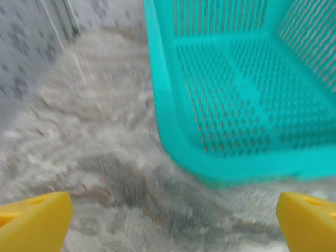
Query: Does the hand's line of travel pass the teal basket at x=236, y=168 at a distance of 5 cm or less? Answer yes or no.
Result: yes
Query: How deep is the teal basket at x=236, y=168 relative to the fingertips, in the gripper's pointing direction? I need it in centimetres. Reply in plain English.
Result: Projected onto the approach axis, the distance from the fingertips to the teal basket at x=236, y=168 comes to 2.7 cm.
